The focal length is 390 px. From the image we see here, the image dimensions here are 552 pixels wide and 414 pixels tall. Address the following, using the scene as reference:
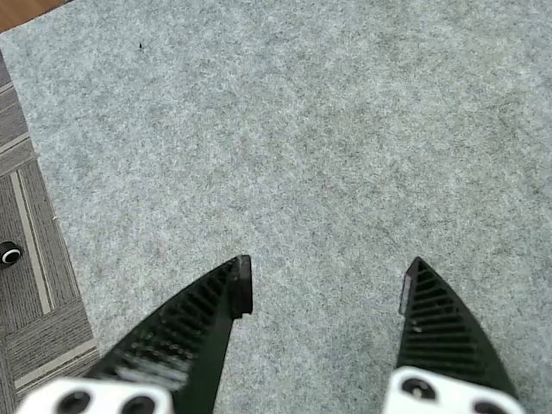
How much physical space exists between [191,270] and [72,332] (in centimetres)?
110.4

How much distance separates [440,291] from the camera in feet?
0.368

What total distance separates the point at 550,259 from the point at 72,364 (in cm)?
121.8

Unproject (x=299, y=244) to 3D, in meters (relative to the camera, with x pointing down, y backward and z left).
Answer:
(0.022, -0.214, -0.018)

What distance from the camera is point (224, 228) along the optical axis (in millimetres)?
229

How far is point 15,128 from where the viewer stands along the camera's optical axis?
1.461 m

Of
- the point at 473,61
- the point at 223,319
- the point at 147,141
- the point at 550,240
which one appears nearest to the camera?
the point at 223,319

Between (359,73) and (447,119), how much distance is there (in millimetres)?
59

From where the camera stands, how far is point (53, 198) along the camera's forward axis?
0.270m

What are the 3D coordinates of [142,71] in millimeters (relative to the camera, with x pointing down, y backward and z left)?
(-96, -284, 89)

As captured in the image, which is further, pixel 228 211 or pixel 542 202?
pixel 228 211

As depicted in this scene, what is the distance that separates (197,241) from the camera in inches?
9.09

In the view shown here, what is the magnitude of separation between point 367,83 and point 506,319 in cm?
14.5

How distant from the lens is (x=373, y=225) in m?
0.207

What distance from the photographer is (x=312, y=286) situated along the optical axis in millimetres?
206

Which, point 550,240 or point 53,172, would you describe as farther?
point 53,172

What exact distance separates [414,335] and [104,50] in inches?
11.73

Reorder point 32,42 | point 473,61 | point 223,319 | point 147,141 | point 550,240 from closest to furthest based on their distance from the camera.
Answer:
point 223,319, point 550,240, point 473,61, point 147,141, point 32,42

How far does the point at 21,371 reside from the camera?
1.136 meters

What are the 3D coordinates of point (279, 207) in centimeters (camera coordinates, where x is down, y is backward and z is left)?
(0.2, -22.4, -0.7)

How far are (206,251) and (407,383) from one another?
163 mm

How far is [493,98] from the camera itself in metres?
0.212
